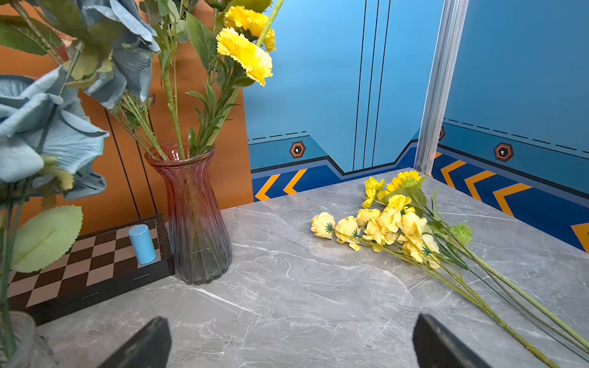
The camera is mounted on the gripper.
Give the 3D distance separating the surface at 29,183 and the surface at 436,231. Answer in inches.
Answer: approximately 22.5 in
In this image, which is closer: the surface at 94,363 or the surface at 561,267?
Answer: the surface at 94,363
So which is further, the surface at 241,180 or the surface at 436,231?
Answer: the surface at 241,180
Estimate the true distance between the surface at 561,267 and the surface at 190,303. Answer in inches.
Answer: approximately 25.5 in
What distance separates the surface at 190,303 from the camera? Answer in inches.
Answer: approximately 16.1 in
